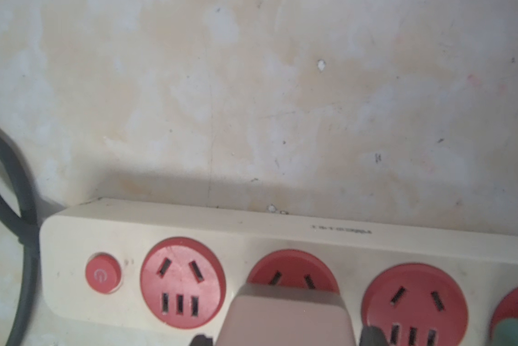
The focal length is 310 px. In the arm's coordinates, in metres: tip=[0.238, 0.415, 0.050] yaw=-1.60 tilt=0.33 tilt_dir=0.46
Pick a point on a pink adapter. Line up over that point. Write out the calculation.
Pink adapter: at (288, 320)
Spot straight below the gripper: (257, 340)
Offset right in the picture ≈ 0.010 m
Offset up in the picture ≈ 0.011 m
Picture right, in the arm's axes = (cos(yaw), sin(yaw)) = (cos(-1.60), sin(-1.60)) = (-0.029, -1.000)
Picture up, in the arm's axes = (-sin(yaw), cos(yaw)) = (1.000, -0.029)
Move = offset right · picture right + offset up · picture up = 0.010 · (-0.029, -1.000) + 0.011 · (1.000, -0.029) = (0.011, -0.010) m
Goal = tip + move = (0.238, 0.415) + (0.011, -0.010) = (0.249, 0.405) m
Distance to move = √(0.011² + (-0.010)²) = 0.015 m
Lined up already (within 0.02 m)? 0.015 < 0.02, so yes
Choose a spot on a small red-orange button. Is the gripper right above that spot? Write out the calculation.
Small red-orange button: at (104, 275)
Spot straight below the gripper: (257, 340)
Offset right in the picture ≈ -0.059 m
Offset up in the picture ≈ 0.008 m
Picture right, in the arm's axes = (cos(yaw), sin(yaw)) = (cos(-1.60), sin(-1.60)) = (-0.029, -1.000)
Picture up, in the arm's axes = (-sin(yaw), cos(yaw)) = (1.000, -0.029)
Move = offset right · picture right + offset up · picture up = -0.059 · (-0.029, -1.000) + 0.008 · (1.000, -0.029) = (0.010, 0.059) m
Goal = tip + move = (0.238, 0.415) + (0.010, 0.059) = (0.248, 0.474) m
Distance to move = √(0.010² + 0.059²) = 0.060 m
Lined up (within 0.02 m)? 0.060 ≥ 0.02, so no
